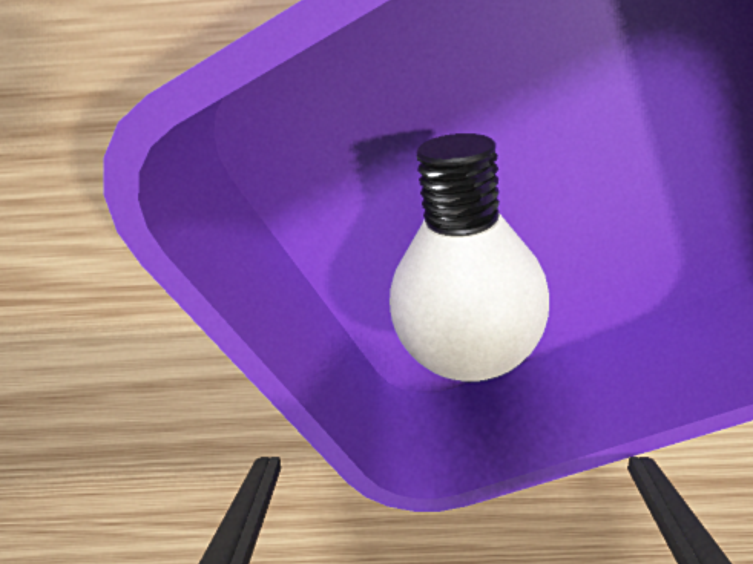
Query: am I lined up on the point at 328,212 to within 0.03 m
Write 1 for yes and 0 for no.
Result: 0
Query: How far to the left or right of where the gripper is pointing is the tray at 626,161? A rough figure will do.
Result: Right: 0.04 m
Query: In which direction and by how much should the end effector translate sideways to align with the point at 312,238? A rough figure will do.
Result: Left: 0.04 m
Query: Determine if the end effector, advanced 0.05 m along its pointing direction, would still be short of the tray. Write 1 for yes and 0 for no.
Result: 0
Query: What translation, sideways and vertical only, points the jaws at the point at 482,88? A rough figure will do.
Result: Right: 0.01 m; up: 0.09 m
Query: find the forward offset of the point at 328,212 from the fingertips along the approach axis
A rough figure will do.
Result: 0.03 m
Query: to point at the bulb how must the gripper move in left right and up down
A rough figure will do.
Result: Right: 0.00 m; up: 0.05 m
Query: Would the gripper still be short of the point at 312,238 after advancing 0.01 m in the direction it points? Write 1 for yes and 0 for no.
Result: 1
